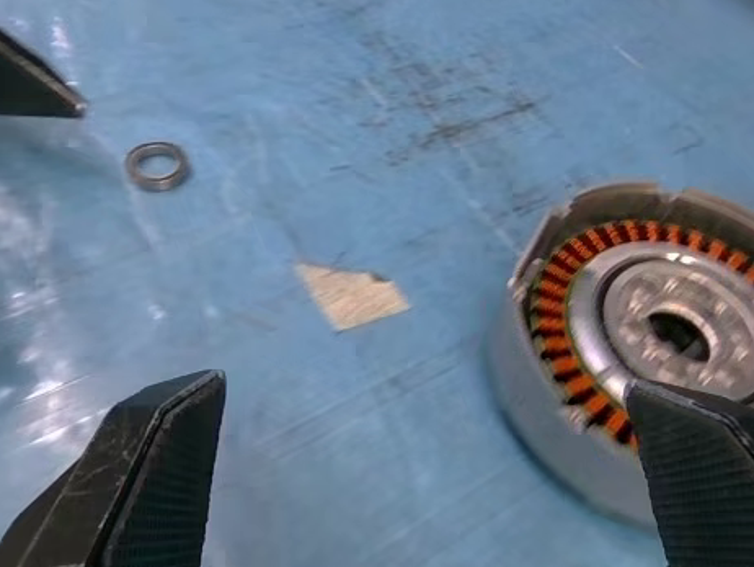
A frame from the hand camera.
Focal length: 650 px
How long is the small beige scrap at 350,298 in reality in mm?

29 mm.

